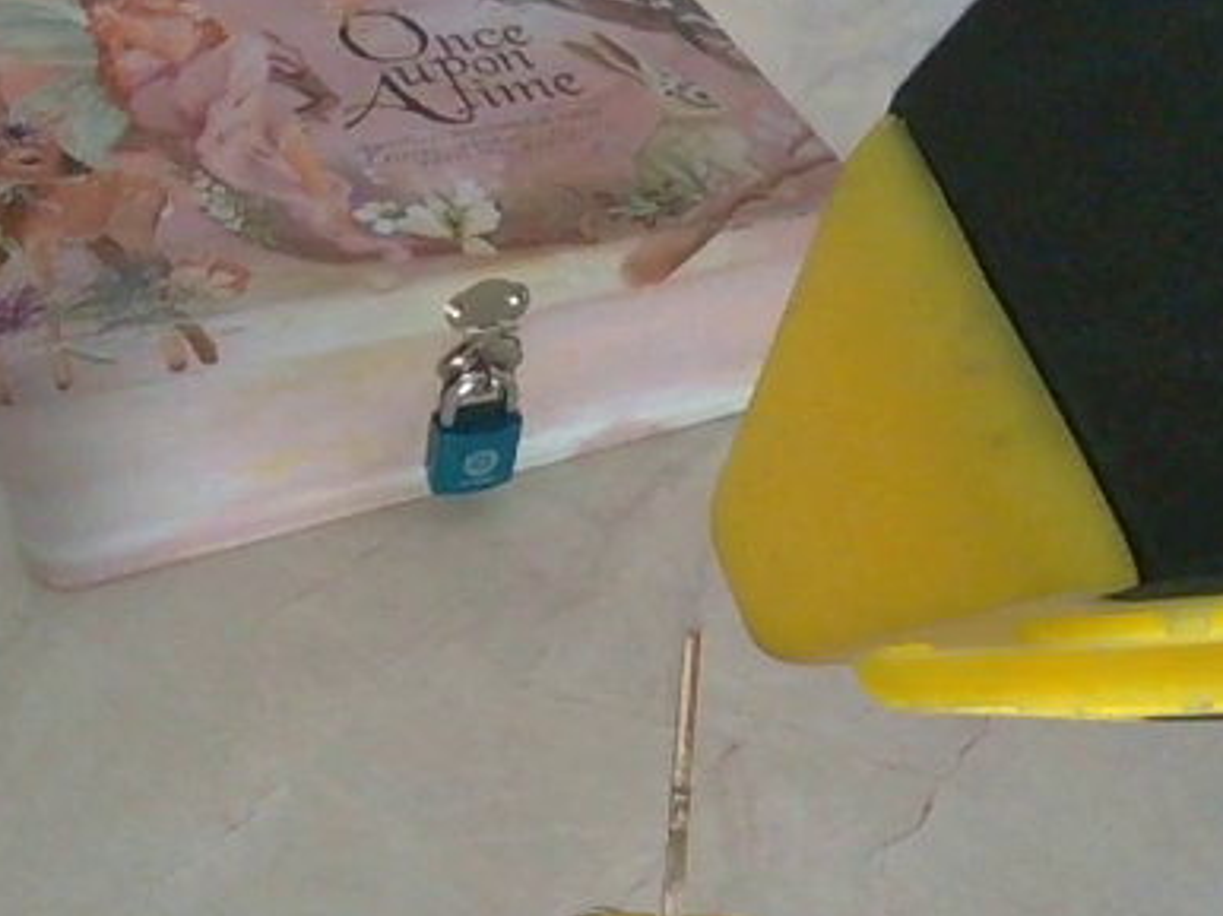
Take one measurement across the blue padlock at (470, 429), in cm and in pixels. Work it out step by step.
True size ≈ 2.4 cm
Endpoints: (429, 429), (518, 429)
Size in the image = 518 - 429 = 89 px
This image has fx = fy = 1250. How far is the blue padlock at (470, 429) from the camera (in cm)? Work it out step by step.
Depth = focal length × true size / size in the image = 1250 × 2.4 / 89 = 33.7 cm
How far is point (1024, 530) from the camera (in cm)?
7.2
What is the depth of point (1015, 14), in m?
0.075
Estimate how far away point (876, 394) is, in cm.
8.1
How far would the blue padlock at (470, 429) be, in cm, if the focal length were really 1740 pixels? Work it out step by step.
Depth = focal length × true size / size in the image = 1740 × 2.4 / 89 = 46.9 cm
